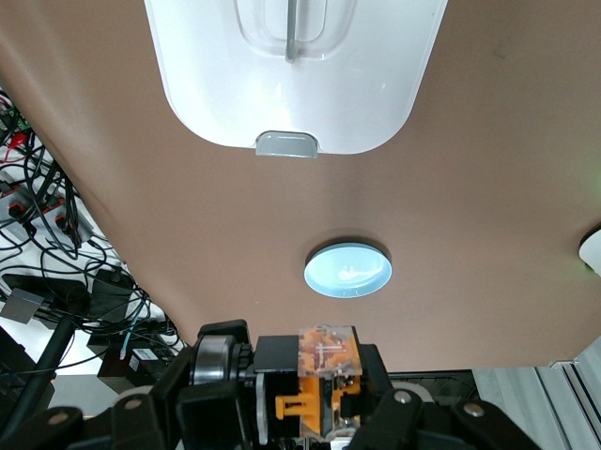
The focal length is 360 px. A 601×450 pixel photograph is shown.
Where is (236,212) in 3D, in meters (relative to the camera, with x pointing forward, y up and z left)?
(0.663, 0.026, 0.121)

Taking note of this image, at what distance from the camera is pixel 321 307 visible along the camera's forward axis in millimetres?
902

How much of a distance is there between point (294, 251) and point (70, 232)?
0.414 m

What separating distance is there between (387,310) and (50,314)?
0.838 m

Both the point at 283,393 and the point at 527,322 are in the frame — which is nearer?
the point at 283,393

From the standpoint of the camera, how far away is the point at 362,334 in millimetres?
1004

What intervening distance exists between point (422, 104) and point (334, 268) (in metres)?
0.382

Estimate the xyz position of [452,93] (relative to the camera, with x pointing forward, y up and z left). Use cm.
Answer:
(48.9, 18.1, -20.2)

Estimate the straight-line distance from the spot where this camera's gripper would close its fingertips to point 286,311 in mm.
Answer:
776

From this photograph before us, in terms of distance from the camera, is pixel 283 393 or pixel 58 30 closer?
pixel 283 393

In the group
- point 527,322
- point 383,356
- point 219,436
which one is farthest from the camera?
point 383,356

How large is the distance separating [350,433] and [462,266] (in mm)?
711

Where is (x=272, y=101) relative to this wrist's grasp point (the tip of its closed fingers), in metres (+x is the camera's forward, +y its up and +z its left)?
(0.175, 0.176, 0.017)

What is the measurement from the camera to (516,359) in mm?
1108

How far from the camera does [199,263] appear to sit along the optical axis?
78.0 centimetres

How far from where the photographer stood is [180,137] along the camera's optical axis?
0.547m

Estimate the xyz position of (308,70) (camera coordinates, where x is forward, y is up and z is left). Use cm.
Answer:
(31.7, 13.7, -0.5)

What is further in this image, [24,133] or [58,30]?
[24,133]

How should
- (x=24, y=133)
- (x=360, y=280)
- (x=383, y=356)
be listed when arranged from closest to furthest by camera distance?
(x=24, y=133) → (x=360, y=280) → (x=383, y=356)

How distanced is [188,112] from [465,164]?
1.420 ft

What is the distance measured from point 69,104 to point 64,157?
4.24 inches

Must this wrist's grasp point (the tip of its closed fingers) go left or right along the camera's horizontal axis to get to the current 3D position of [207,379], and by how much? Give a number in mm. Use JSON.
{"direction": "left", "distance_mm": 25}

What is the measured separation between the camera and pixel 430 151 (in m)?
0.558

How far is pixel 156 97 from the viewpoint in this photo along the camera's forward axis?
0.502m

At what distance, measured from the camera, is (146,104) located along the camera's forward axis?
0.509 m

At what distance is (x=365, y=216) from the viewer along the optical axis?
664 millimetres

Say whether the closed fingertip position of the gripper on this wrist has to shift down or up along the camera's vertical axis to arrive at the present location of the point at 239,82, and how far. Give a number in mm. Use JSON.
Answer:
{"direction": "up", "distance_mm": 190}
